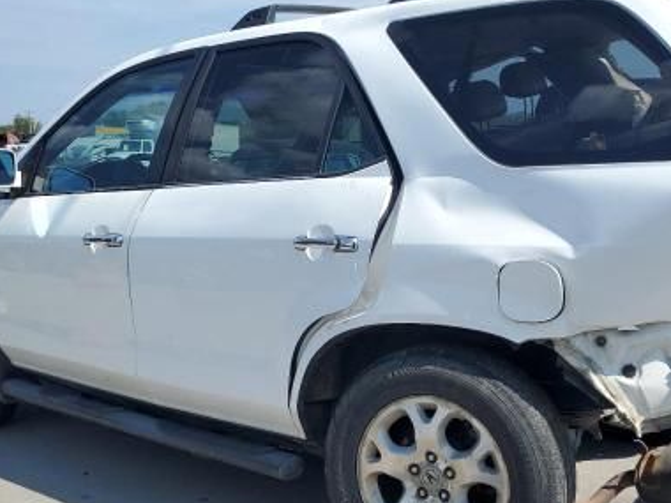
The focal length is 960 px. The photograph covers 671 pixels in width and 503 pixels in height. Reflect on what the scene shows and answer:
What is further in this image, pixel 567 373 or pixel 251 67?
pixel 251 67

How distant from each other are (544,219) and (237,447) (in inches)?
60.0

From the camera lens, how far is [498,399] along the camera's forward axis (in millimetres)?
2929

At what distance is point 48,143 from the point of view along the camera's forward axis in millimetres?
4684

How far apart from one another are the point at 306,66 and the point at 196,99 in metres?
0.56

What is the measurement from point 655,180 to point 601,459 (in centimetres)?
220

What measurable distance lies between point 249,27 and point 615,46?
1.60 metres

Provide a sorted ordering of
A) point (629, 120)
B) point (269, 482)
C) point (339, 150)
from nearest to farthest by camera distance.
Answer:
point (629, 120)
point (339, 150)
point (269, 482)

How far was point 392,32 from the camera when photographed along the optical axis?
3.40m

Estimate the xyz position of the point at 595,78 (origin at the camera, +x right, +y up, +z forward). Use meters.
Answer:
(0.81, 0.54, 2.98)

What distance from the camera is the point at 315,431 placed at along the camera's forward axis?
3517 millimetres

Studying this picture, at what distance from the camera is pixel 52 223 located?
4.38m

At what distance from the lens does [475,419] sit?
9.78ft

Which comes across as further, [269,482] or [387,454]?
[269,482]

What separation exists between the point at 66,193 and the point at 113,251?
23.0 inches

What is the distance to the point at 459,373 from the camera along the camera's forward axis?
118 inches

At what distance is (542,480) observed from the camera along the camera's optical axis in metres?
2.88

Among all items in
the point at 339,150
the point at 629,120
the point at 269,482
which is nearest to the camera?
the point at 629,120

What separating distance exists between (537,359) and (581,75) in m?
0.92

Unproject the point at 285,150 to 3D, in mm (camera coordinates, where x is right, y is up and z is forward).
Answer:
(-185, 371, 3589)

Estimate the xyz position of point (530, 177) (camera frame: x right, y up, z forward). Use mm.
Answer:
(603, 229, 2957)

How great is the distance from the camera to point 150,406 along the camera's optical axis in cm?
413

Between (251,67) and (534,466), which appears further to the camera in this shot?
(251,67)
